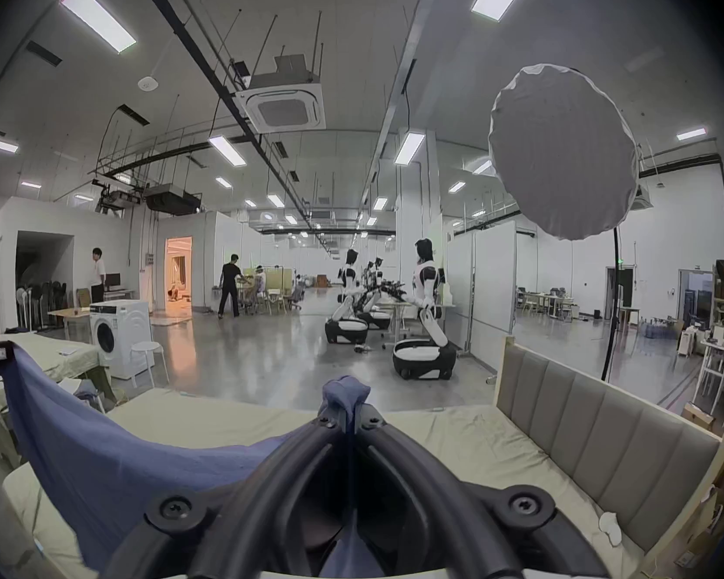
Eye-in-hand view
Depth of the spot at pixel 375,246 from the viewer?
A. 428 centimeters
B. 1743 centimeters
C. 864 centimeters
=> C.
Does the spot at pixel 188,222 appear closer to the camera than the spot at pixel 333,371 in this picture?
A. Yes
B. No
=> B.
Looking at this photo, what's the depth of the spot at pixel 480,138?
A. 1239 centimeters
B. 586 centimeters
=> B.
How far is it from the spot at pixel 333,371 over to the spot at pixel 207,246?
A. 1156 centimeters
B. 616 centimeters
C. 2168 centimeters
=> B.
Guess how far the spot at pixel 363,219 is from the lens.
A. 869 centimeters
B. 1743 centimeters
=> A.
